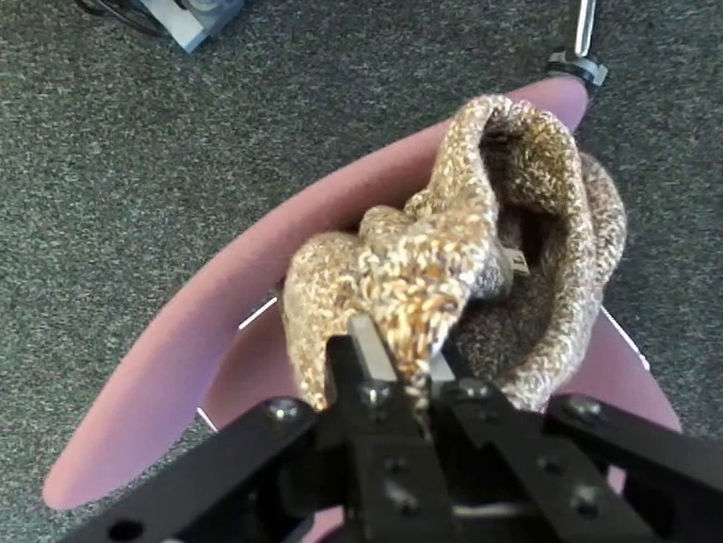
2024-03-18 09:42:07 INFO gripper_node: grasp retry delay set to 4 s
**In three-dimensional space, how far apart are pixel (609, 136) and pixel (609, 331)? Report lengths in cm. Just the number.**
53.9

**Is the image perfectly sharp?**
No, the image looks somewhat soft and grainy.

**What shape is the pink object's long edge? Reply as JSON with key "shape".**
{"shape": "curved"}

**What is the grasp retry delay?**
The grasp retry delay is 4 s.

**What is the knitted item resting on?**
The pink chair

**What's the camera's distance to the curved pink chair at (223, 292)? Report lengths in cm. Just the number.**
41.1

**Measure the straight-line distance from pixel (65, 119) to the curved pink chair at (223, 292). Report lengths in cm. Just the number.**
87.1

